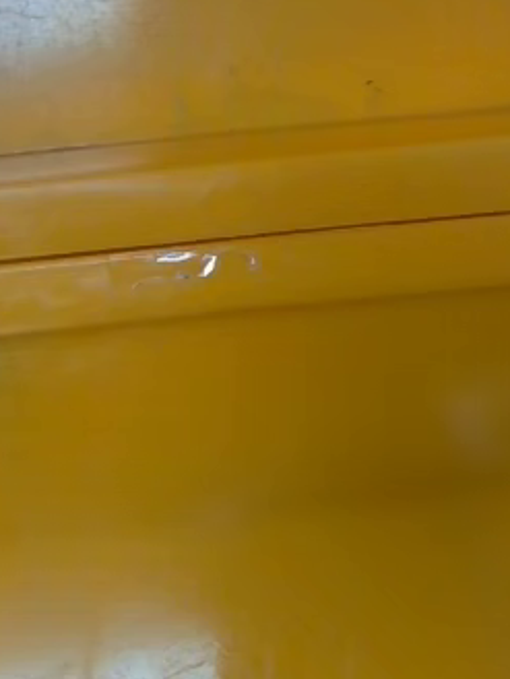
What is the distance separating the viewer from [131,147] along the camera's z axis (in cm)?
22.7

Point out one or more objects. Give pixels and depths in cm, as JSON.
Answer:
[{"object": "yellow bin", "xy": [283, 508], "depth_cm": 25.8}]

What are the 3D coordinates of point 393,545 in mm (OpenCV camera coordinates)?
(46, 69, 265)

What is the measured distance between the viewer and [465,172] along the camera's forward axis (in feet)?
0.562

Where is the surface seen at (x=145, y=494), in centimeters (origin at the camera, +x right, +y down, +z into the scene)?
(-3.5, 4.9, 25.3)

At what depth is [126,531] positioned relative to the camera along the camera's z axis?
0.840 ft

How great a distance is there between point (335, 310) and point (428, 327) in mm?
29

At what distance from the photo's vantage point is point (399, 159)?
17.0cm

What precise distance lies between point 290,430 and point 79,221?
0.109 m

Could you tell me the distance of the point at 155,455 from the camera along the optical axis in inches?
9.86

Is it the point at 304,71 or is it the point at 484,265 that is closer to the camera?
the point at 484,265

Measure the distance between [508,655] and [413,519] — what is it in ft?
0.222

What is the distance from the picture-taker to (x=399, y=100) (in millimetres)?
230

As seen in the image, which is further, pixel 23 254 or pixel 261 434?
pixel 261 434

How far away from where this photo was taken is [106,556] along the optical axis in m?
0.258

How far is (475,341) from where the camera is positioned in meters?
0.249

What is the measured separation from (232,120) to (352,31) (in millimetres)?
39

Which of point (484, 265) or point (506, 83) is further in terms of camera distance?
point (506, 83)
